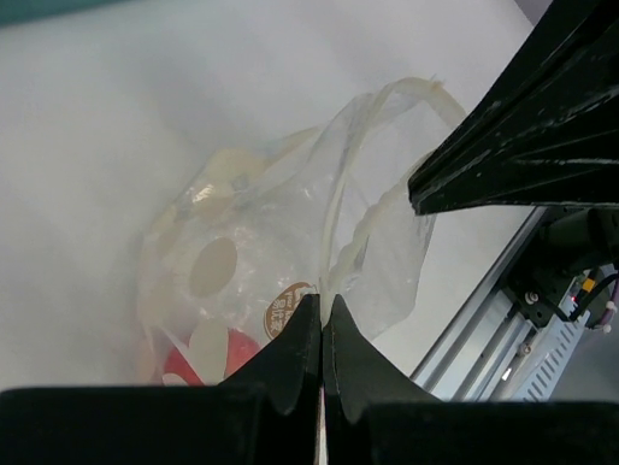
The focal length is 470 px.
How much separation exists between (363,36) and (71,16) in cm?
27.6

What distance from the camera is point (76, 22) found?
368 millimetres

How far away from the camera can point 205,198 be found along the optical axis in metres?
0.364

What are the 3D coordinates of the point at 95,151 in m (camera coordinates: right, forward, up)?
(-0.155, 0.344, 0.059)

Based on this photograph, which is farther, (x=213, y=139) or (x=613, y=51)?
(x=213, y=139)

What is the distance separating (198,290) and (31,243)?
4.38 inches

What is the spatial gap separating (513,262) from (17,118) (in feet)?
1.516

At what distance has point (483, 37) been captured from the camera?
0.591m

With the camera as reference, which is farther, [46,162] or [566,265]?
[566,265]

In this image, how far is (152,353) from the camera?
1.028 feet

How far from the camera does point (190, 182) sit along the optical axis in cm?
36.4

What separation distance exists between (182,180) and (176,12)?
0.509 ft

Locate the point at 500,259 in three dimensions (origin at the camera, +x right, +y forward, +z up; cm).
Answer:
(20.1, 48.9, -2.9)

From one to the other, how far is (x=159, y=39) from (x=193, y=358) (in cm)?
26.2

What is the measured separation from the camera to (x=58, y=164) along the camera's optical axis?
1.085 ft

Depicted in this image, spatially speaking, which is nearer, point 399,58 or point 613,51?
point 613,51

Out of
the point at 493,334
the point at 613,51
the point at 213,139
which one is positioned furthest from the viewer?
the point at 493,334

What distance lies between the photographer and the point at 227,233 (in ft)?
1.192

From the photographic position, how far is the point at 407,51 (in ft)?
1.709

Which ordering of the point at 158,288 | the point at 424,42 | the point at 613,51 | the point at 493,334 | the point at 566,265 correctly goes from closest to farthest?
the point at 613,51
the point at 158,288
the point at 493,334
the point at 566,265
the point at 424,42

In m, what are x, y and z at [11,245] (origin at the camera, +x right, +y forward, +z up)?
(-0.192, 0.304, -0.008)

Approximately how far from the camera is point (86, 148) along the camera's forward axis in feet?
1.122
